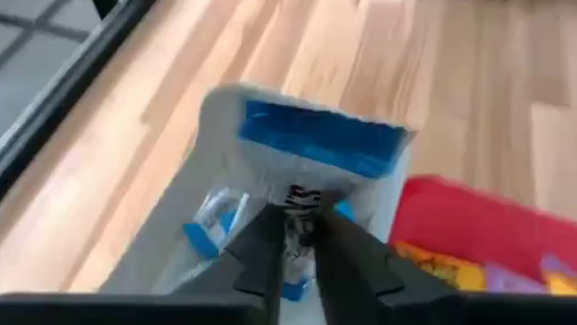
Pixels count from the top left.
The spot at (248, 305) sits 37 millimeters from the camera.
The nearer to the camera, of the spot at (165, 114) and the spot at (171, 255), is the spot at (171, 255).
Of the spot at (537, 282) and the spot at (195, 62), the camera is closer to the spot at (537, 282).
Between the spot at (502, 155) and the spot at (349, 33), the one that lies farther from the camera is the spot at (349, 33).
